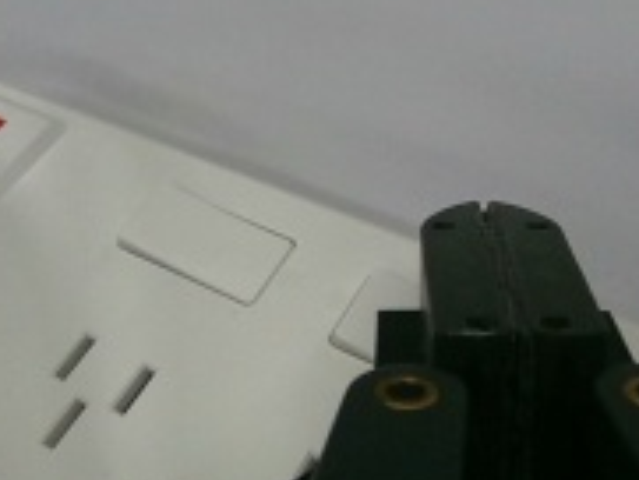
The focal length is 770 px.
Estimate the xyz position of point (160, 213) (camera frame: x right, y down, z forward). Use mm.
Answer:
(-27, -5, 139)

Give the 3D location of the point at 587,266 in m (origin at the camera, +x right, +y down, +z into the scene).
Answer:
(0.052, 0.005, 0.143)

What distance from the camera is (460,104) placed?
0.568 ft

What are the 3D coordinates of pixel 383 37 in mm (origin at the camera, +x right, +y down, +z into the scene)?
(16, -51, 191)

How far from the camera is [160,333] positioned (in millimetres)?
125

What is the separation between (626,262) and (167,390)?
86mm

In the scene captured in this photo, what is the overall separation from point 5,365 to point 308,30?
0.367 ft

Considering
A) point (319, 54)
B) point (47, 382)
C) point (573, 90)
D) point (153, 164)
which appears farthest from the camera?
point (319, 54)

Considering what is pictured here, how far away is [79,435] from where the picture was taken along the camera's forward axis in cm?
11.8

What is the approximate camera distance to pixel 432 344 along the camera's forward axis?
7.9 centimetres

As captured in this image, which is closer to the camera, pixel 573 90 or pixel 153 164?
pixel 153 164

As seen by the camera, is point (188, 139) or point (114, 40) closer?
point (188, 139)

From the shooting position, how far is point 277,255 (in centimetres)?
12.8

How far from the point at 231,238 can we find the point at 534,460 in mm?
70

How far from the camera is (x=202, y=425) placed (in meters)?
0.11

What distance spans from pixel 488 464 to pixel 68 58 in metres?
0.17

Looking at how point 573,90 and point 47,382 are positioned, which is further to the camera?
point 573,90

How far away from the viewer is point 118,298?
5.14 inches

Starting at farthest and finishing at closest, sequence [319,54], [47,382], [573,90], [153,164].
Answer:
1. [319,54]
2. [573,90]
3. [153,164]
4. [47,382]

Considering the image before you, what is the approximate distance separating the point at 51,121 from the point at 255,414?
7.8cm

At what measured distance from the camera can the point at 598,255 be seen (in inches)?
5.65

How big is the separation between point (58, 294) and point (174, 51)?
9.1 centimetres

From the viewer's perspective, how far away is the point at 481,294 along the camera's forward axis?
0.276 feet
